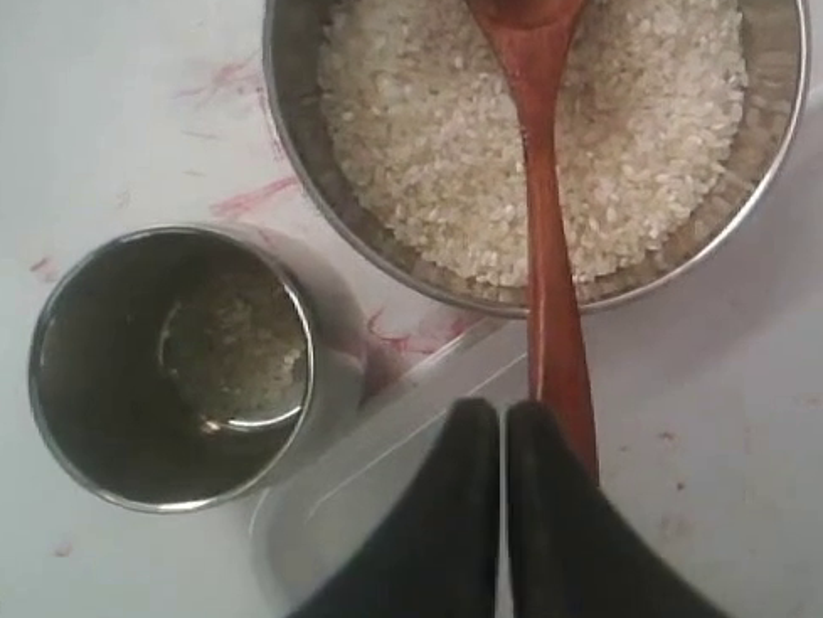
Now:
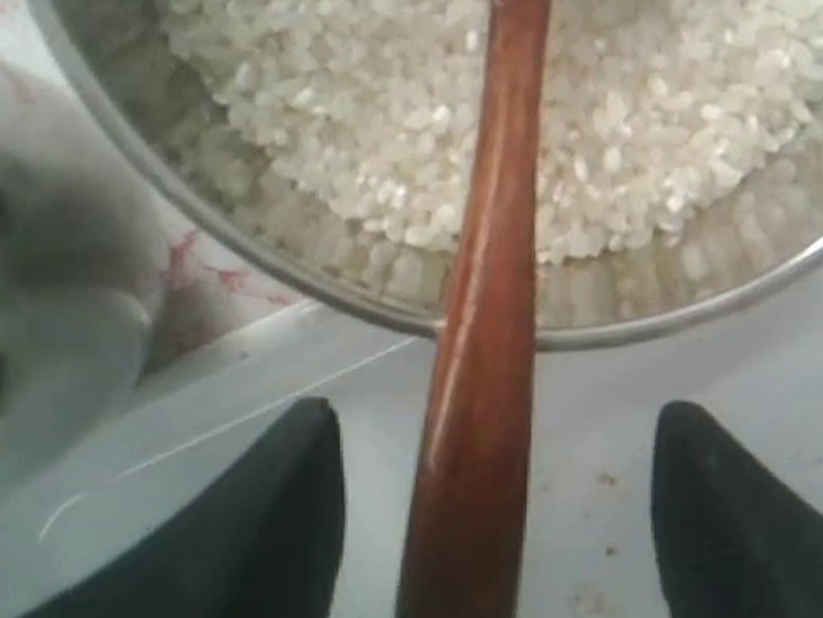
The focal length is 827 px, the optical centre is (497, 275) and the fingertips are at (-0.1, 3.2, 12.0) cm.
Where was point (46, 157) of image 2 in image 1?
[301, 275]
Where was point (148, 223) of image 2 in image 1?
[355, 309]
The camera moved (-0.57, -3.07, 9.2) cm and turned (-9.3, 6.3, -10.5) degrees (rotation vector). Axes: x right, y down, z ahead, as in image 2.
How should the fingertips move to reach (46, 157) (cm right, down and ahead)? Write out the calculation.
In image 1: (301, 275)
Lens distortion: small
With the camera's turn undone = (301, 275) rotated by (9.3, -6.3, 10.5) degrees = (214, 91)
Parallax in x = 214 - 46 = 168 px
Pixels from centre = 214 - 497 = -283 px
Depth = (focal length × move right - pixels from centre × move ahead) / parallax = (827 × (-0.57) - (-283) × 9.2) / 168 = (-471.39 - (-2603.6)) / 168 = 2132.21 / 168 = 12.7 cm
Right of the camera = (x - centre x) × depth / focal length = (46 - 497) × 12.7 / 827 = -6.9 cm
Down from the camera = (y - centre y) × depth / focal length = (157 - 275) × 12.7 / 827 = -1.8 cm
From the fingertips = (right, down, depth) - fingertips = (-6.9, -1.8, 12.7) - (-0.1, 3.2, 12.0) = (-6.8, -5.0, 0.7) cm
Would closing now pinch that exact spot? no
